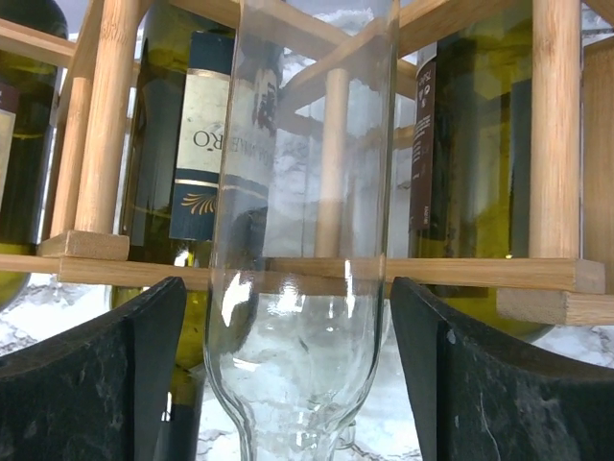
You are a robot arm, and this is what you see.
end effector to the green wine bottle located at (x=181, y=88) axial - 9.6 cm
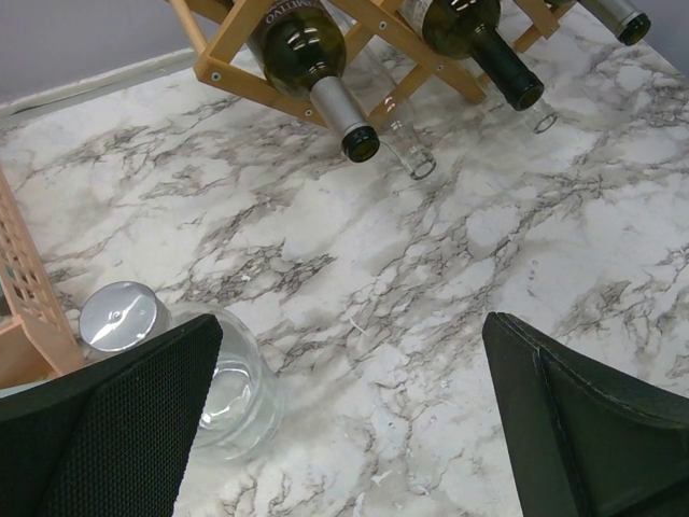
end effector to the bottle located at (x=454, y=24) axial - 34.1 cm
